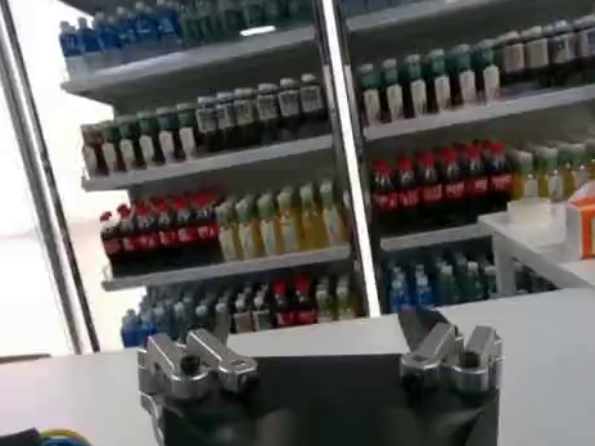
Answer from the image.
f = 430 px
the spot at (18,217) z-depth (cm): 226.7
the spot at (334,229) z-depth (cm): 138.5
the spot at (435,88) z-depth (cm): 131.5
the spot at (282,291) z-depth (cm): 144.9
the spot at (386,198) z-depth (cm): 134.7
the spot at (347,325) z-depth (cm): 62.4
